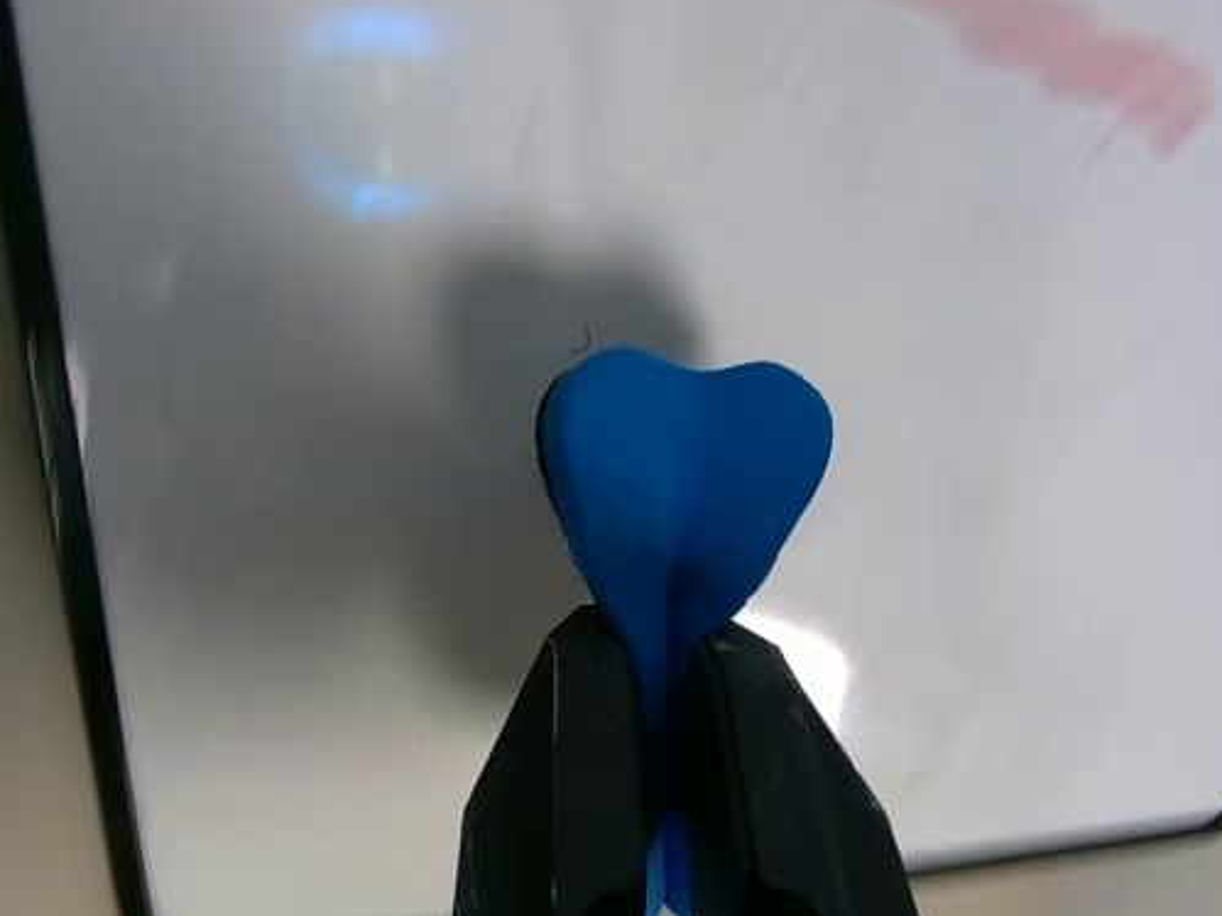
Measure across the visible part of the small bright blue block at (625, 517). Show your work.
True span ≈ 2.8 cm
Edge pixels: (547, 474), (755, 589)
Span in pixels = √((755 - 547)² + (589 - 474)²) = 238 px
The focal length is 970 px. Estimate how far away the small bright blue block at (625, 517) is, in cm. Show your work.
Distance = focal length · true span / span in pixels = 970 · 2.8 / 238 = 11.4 cm
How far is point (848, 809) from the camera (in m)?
0.087
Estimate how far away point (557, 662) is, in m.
0.105
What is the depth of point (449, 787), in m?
0.150
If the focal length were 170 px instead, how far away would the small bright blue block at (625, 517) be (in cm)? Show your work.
Distance = focal length · true span / span in pixels = 170 · 2.8 / 238 = 2.0 cm
